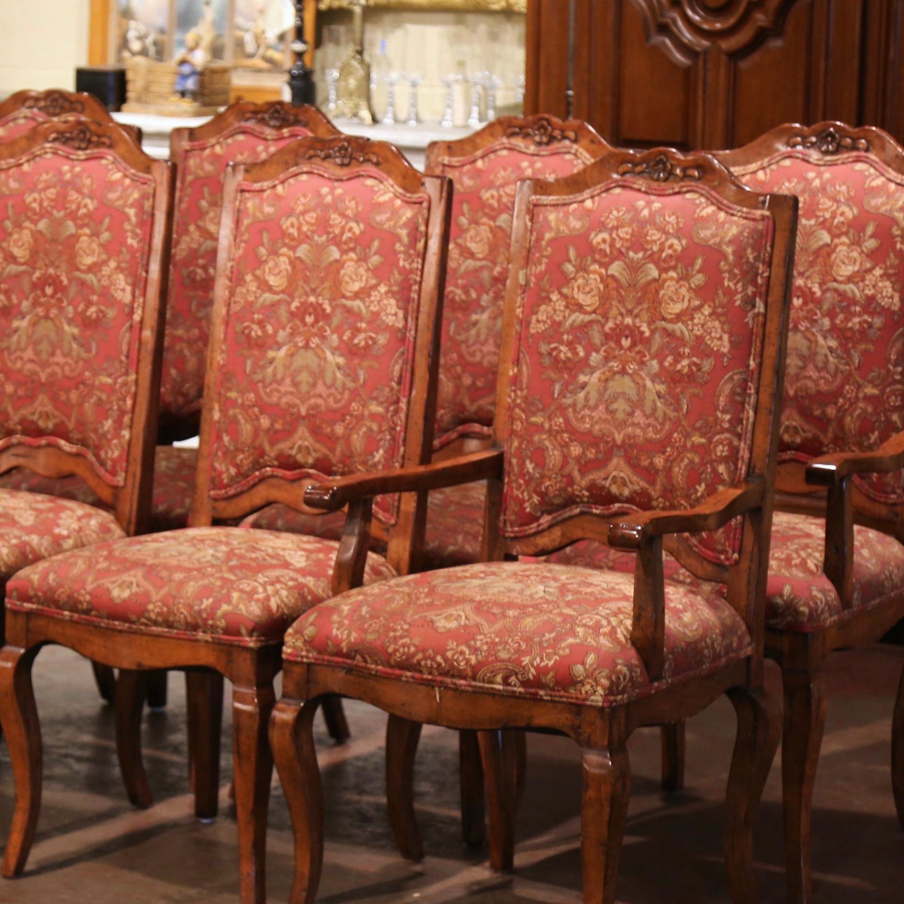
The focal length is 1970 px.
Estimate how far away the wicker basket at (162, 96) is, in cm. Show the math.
Edges: (126, 84), (230, 91)
Actual span ≈ 31.7 cm
Span in the image = sqrt((230 - 126)^2 + (91 - 84)^2) = 104 px
Distance from the camera = focal length * actual span / span in the image = 1970 * 31.7 / 104 = 600.5 cm
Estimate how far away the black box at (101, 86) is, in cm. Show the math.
Edges: (75, 86), (126, 86)
Actual span ≈ 15.3 cm
Span in the image = 126 - 75 = 51 px
Distance from the camera = focal length * actual span / span in the image = 1970 * 15.3 / 51 = 591.0 cm
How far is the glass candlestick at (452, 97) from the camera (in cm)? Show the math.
Edges: (455, 74), (453, 127)
Actual span ≈ 15.2 cm
Span in the image = sqrt((455 - 453)^2 + (127 - 74)^2) = 53 px
Distance from the camera = focal length * actual span / span in the image = 1970 * 15.2 / 53 = 565.0 cm
